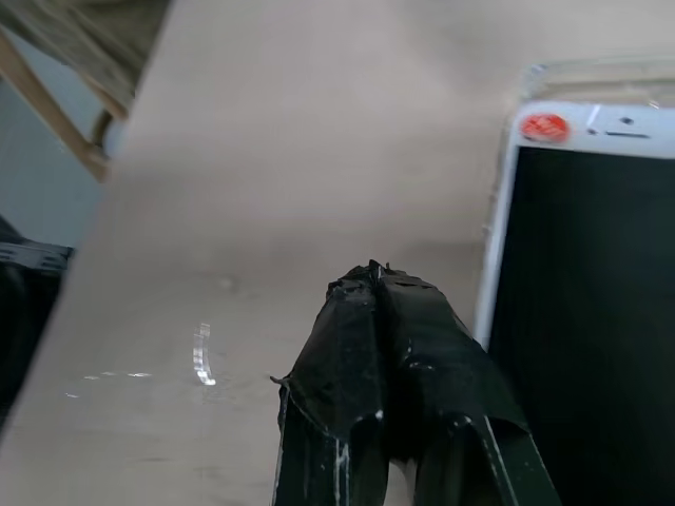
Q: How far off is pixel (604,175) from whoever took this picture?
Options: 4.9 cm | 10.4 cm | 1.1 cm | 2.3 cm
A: 10.4 cm
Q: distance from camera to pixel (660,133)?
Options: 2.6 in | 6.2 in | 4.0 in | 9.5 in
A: 4.0 in
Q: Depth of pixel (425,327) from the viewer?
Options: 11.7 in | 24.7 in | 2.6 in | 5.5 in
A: 2.6 in
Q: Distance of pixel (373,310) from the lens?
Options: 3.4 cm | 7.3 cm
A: 7.3 cm
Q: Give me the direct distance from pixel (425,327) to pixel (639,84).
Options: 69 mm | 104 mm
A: 104 mm
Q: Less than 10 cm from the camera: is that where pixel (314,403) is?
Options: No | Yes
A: Yes
